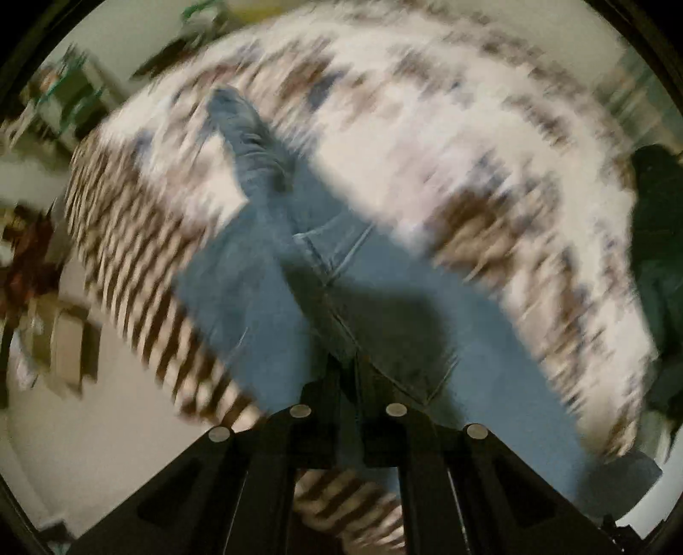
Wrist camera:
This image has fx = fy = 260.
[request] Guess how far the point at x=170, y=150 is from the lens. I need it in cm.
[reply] 30.9 cm
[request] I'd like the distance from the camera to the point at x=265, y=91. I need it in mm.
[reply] 331 mm
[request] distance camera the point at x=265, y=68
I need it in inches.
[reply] 13.8 in
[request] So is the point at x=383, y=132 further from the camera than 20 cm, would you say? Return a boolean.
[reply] true
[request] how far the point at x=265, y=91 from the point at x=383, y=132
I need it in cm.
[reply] 21.8 cm
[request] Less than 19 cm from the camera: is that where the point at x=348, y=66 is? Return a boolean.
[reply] false
